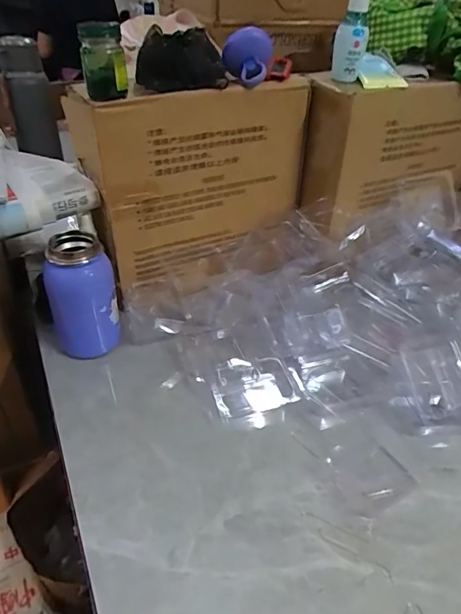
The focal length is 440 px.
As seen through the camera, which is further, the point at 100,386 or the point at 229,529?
the point at 100,386

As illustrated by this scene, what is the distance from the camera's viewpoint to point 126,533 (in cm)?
37.6

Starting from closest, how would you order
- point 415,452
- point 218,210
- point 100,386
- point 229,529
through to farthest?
point 229,529 < point 415,452 < point 100,386 < point 218,210

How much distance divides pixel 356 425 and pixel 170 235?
32.4cm

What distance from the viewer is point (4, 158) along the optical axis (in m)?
0.624

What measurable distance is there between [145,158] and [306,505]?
403mm

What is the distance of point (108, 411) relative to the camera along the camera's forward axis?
0.479 metres

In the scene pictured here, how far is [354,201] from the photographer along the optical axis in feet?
2.031

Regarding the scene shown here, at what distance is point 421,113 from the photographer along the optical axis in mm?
588

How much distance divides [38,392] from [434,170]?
27.94 inches

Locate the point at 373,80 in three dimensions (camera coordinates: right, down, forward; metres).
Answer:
(0.183, -0.290, 0.559)

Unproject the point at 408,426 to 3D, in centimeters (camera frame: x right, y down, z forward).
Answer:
(18.9, 12.7, 47.0)

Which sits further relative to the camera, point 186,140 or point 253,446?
point 186,140

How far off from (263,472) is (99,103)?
16.18 inches

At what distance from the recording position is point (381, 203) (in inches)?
26.02

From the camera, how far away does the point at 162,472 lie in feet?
1.384

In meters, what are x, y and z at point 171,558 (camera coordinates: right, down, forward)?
(-0.048, 0.206, 0.362)

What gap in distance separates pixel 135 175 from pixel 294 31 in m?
0.428

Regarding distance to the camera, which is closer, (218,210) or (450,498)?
(450,498)

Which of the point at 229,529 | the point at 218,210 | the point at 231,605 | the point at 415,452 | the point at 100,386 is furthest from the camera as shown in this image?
the point at 218,210

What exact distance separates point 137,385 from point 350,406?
0.243 m

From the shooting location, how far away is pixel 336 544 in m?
0.377

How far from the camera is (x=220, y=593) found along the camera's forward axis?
34.1 centimetres
